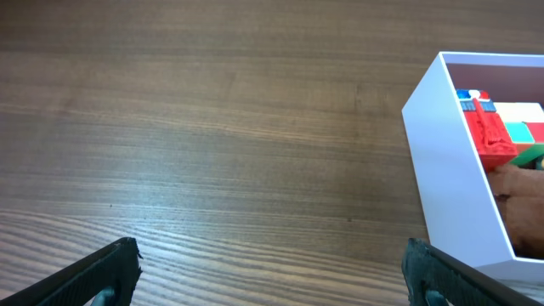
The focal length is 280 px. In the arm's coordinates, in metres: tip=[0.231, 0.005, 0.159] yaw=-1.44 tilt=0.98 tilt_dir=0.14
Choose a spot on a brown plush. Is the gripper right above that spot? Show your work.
Brown plush: at (516, 183)
Going straight down, the gripper lands at: (272, 288)
Gap right in the image ≈ 0.206 m
Gap up in the image ≈ 0.077 m
Image right, in the arm's axes = (cos(yaw), sin(yaw)) = (cos(-1.44), sin(-1.44)) = (0.130, -0.991)
Image up, in the arm's axes = (-sin(yaw), cos(yaw)) = (0.991, 0.130)
Move = gap right · image right + gap up · image up = 0.206 · (0.130, -0.991) + 0.077 · (0.991, 0.130) = (0.103, -0.194) m
New position = tip + move = (0.231, 0.005) + (0.103, -0.194) = (0.334, -0.189) m
Distance to move = √(0.103² + (-0.194)²) = 0.220 m
Lined up (within 0.02 m)? 0.220 ≥ 0.02, so no
